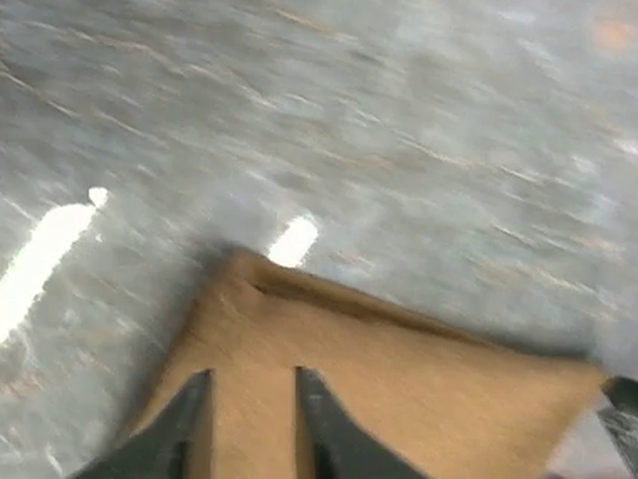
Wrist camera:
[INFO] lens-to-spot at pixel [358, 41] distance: 200 mm
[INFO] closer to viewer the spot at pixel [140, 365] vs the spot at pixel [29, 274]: The spot at pixel [29, 274]
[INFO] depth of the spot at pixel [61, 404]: 199 mm
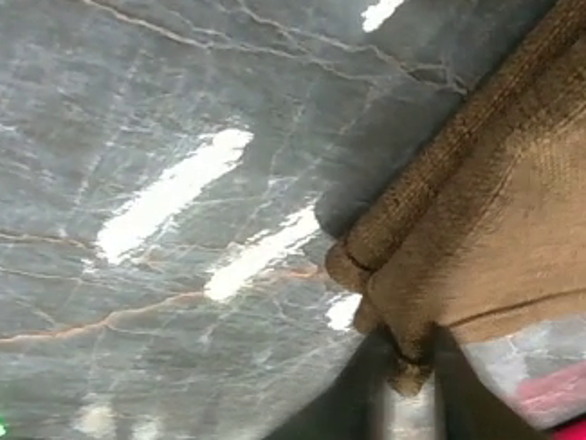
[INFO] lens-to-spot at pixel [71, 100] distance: 119 mm
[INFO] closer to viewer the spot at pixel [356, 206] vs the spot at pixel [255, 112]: The spot at pixel [255, 112]
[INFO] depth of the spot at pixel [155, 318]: 185 mm
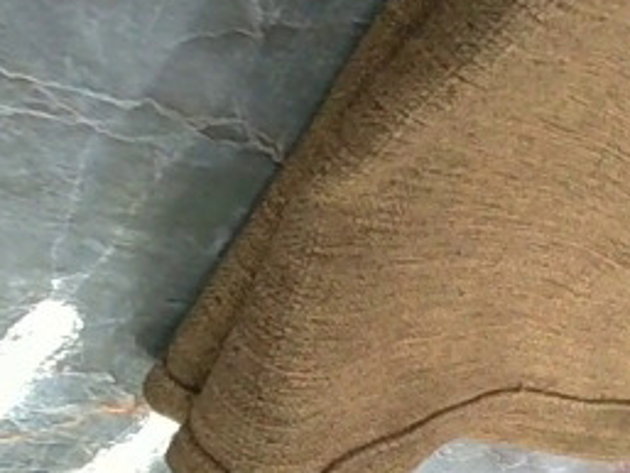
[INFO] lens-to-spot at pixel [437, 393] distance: 197 mm
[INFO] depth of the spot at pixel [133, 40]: 136 mm
